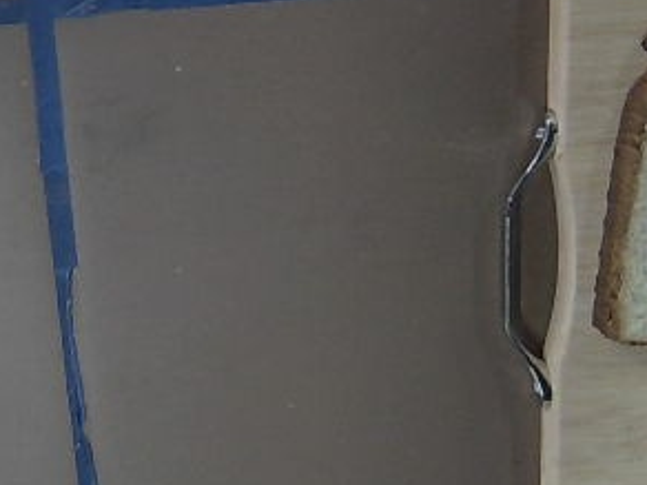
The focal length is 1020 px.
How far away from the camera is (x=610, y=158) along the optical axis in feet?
1.30

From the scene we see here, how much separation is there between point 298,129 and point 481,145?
7.1cm

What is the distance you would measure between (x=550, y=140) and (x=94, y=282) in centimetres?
18.6

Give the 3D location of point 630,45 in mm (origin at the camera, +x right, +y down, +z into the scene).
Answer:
(110, -71, 386)

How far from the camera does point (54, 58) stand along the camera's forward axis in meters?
0.38

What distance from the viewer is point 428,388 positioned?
1.422 feet

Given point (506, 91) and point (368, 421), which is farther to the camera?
point (368, 421)

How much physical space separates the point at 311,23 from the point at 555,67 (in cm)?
9.1

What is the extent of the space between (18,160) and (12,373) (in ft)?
0.30

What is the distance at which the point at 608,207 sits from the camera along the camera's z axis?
15.80 inches

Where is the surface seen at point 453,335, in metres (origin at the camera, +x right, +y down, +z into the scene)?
(0.052, 0.038, 0.427)

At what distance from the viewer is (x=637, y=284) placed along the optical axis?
1.323ft

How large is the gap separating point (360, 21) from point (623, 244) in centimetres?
13.0

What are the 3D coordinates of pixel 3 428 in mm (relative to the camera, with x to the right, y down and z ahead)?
(-135, 79, 422)

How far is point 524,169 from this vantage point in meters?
0.41

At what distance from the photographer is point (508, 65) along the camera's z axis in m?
0.40

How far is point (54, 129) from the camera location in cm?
38.8

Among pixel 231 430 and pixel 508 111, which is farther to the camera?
pixel 231 430

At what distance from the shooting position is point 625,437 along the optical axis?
0.43m

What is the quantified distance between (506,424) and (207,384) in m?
0.13

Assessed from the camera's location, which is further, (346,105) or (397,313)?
(397,313)
